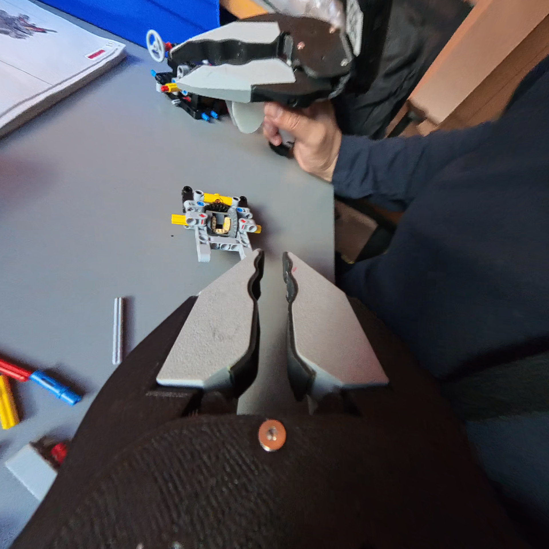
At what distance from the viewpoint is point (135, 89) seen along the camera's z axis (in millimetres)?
258

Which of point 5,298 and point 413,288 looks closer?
point 5,298

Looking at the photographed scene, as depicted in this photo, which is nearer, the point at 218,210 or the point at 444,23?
the point at 218,210

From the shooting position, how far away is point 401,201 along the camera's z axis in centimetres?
32.2

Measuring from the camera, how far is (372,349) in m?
0.07

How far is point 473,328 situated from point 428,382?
0.12 meters

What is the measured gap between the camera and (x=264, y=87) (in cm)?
19.8

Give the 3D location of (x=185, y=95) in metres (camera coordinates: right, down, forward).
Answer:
(-0.106, -0.213, 0.275)

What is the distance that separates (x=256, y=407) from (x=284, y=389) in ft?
0.08

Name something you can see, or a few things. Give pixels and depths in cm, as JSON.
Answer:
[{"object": "grey axle", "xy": [117, 330], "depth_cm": 13.3}, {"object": "small grey-and-yellow brick assembly", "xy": [216, 221], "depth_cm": 18.6}, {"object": "grey table", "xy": [89, 184], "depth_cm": 17.7}]

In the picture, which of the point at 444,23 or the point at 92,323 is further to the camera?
the point at 444,23

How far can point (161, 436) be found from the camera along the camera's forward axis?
0.05m

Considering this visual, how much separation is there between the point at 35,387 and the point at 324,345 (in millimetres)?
139

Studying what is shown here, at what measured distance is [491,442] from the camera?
12.0 cm

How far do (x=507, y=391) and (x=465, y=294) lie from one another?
2.38 inches

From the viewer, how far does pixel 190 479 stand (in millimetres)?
44

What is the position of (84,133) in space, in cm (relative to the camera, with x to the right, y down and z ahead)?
(-16.4, -12.1, 19.8)

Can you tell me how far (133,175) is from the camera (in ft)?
0.65
